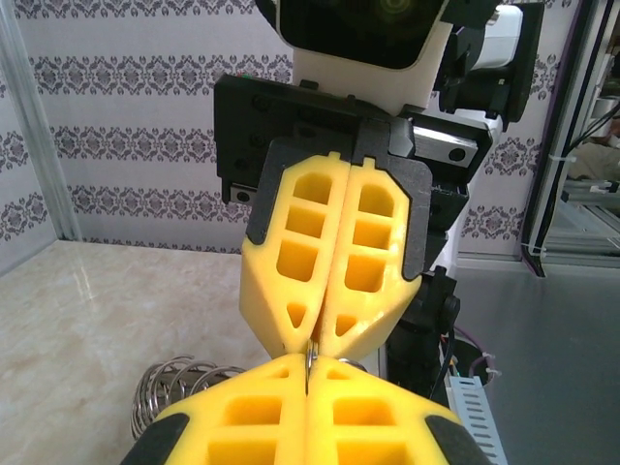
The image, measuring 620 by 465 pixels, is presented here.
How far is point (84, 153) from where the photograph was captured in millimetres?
822

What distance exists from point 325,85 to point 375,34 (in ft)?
0.116

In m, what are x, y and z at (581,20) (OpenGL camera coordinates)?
(0.418, 0.323, -0.568)

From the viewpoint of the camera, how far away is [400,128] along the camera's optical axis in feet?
0.435

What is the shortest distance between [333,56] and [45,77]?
86.2cm

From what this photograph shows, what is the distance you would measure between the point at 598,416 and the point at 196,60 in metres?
0.802

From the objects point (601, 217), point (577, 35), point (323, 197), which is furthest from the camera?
point (601, 217)

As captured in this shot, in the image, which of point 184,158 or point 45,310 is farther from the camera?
point 184,158

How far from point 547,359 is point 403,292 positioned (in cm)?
54.0

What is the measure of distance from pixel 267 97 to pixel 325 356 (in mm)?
87

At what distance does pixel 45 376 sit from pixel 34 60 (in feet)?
2.020

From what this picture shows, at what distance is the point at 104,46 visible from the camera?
712 mm

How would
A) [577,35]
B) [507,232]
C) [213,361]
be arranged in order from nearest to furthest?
[213,361], [577,35], [507,232]

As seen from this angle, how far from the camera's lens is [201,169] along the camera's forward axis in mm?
794

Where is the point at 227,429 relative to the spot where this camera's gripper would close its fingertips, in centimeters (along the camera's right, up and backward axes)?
(-1.3, 0.3, 3.3)

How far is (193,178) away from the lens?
80.7 cm

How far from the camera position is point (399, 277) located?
107 mm

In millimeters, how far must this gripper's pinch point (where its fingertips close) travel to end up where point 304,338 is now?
9

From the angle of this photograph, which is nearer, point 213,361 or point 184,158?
point 213,361

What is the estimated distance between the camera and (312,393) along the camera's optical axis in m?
0.072

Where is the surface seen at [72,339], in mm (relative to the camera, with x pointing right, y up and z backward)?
(-344, -154, -561)

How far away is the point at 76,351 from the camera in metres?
0.538

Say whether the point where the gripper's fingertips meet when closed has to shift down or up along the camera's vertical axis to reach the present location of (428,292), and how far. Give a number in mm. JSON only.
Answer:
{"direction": "down", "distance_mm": 30}

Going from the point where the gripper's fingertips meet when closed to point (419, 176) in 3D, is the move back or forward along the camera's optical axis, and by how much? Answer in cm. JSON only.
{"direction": "forward", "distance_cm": 2.9}

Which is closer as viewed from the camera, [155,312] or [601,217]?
[155,312]

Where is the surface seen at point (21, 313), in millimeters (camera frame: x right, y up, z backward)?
(-461, -127, -616)

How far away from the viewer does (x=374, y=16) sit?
10.9 cm
